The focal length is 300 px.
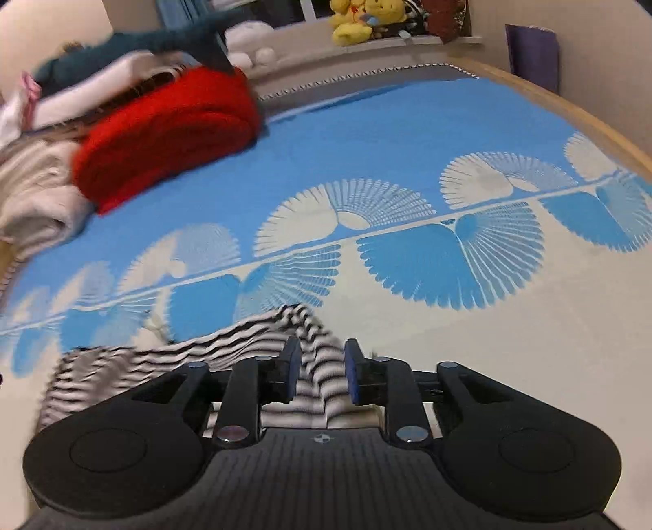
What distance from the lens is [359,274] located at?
371 millimetres

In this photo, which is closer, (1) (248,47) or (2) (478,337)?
(2) (478,337)

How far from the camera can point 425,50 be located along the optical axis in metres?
0.942

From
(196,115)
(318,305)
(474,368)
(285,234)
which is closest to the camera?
(474,368)

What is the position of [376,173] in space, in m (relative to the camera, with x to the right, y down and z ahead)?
(0.089, -0.175, 0.510)

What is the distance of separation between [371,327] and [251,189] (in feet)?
1.295

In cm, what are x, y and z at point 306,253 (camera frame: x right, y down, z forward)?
(-2.6, -2.8, 41.8)

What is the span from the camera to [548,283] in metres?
0.288

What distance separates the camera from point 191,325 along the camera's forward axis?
1.258ft

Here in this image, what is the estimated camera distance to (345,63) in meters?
0.979

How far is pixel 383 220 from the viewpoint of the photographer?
42.5 cm

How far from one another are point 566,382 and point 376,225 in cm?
31.7

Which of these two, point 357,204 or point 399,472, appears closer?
point 399,472

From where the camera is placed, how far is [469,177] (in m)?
0.447

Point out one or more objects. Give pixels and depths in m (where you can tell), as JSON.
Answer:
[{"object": "red folded blanket", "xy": [162, 130], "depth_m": 0.619}, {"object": "beige folded quilt", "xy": [32, 195]}]

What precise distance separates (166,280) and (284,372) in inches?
17.58

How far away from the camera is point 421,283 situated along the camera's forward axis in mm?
338

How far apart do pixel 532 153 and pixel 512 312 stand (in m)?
0.379
